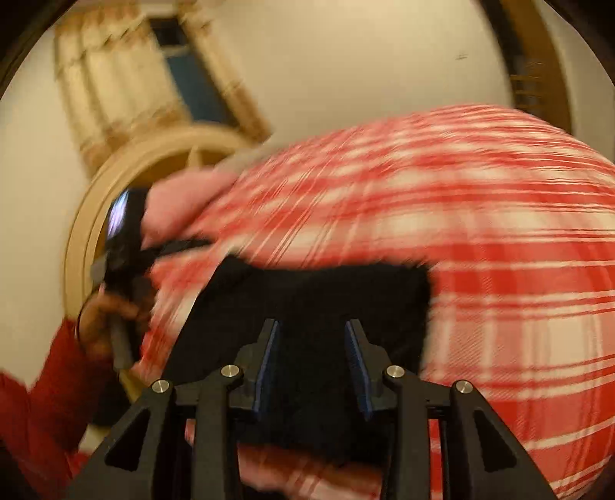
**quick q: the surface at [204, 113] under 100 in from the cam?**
Yes

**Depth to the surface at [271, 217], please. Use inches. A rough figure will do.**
Maybe 20 in.

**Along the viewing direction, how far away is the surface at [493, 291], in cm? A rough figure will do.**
It's about 17 cm away.

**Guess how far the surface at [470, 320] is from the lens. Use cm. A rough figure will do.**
About 16 cm from the camera.

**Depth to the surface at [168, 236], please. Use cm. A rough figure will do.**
It's 74 cm away.

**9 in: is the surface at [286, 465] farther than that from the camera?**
No

